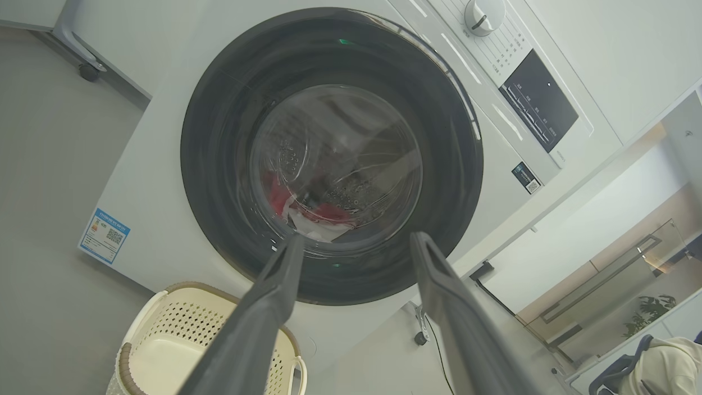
(1) The surface at (259, 33) is how far from the camera in millimetres?
Solution: 337 mm
(2) What's the range from the camera to the surface at (315, 283) in millimetres?
Solution: 477 mm
(3) Would the surface at (342, 378) be farther from the viewpoint than the surface at (209, 332)?
Solution: yes
